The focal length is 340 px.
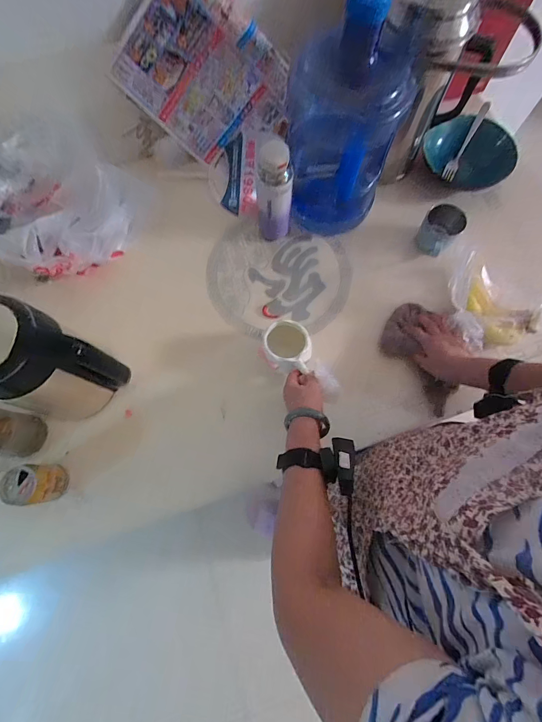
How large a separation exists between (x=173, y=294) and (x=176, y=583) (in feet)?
3.725

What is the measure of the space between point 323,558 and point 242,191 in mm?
741

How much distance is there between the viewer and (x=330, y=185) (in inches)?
26.80

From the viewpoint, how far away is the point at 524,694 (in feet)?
0.472

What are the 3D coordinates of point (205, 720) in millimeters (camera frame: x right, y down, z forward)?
(-221, 1222, 1166)

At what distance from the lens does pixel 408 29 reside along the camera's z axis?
20.06 inches

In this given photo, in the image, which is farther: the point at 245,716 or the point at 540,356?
the point at 245,716

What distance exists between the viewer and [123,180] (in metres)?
0.701

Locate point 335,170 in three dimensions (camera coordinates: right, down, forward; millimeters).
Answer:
(122, -360, 649)

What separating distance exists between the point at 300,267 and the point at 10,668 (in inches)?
81.44

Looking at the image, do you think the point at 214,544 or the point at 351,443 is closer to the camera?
the point at 351,443

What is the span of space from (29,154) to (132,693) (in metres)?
1.609

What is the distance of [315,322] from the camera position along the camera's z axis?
2.335ft

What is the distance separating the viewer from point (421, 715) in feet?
0.549

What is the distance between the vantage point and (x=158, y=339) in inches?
27.79

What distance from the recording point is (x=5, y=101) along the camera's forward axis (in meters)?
0.672

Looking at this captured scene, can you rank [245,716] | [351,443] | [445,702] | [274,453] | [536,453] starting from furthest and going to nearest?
[245,716] → [274,453] → [351,443] → [536,453] → [445,702]

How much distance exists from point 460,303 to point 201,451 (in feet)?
1.825

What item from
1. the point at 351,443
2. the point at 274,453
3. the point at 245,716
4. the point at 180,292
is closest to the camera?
the point at 351,443

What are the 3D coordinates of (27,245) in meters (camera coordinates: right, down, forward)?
(-0.463, -0.220, 0.653)

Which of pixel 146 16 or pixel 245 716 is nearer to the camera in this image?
pixel 146 16

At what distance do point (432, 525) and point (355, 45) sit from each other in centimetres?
65.9

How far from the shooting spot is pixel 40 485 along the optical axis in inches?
22.28
